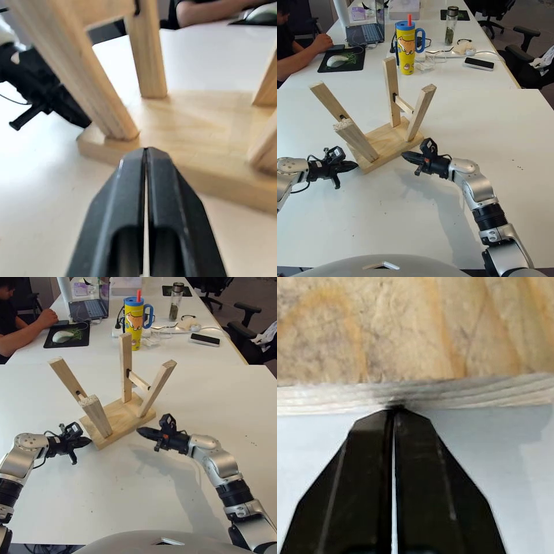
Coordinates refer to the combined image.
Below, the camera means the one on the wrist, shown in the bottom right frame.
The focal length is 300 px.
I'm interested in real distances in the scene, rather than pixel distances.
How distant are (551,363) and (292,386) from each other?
0.213 feet

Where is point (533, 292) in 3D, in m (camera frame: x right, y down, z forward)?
(0.030, -0.032, 0.079)

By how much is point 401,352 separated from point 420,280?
0.022 metres

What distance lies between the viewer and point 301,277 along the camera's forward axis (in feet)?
0.268

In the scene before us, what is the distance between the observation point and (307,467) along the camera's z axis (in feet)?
0.343

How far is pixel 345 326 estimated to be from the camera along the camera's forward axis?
0.254 ft

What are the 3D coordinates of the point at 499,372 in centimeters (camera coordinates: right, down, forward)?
(2.0, -1.0, 7.3)

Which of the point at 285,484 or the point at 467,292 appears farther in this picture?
the point at 285,484

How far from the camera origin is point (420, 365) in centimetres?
7.4

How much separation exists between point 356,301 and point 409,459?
0.046 metres

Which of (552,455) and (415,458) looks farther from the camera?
(552,455)

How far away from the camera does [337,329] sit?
0.077 metres

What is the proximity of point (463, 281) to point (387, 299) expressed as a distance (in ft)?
0.068

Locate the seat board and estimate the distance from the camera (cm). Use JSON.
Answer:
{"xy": [325, 289], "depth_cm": 8.0}

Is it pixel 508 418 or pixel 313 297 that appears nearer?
pixel 313 297

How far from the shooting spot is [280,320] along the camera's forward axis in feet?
0.258

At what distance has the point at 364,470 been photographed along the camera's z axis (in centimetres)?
6.3

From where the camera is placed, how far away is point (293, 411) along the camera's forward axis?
9.7cm
